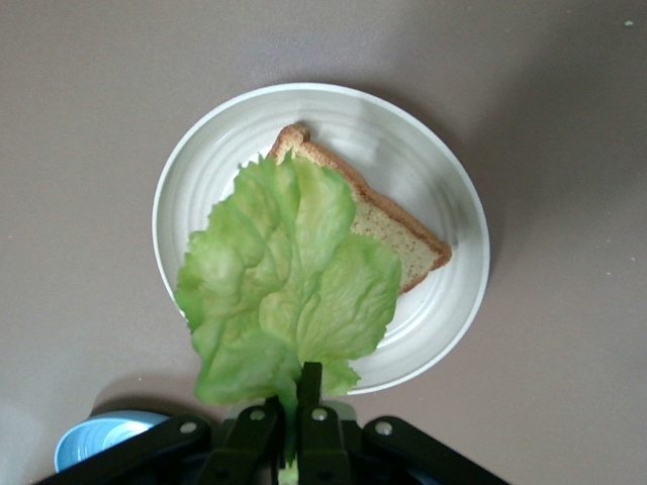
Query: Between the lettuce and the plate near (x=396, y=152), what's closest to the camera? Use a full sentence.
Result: Of the lettuce and the plate near (x=396, y=152), the one in front from the camera's view is the lettuce.
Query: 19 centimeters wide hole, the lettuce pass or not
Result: yes
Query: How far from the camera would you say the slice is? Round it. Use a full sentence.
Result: The slice is at a depth of 22 centimeters.
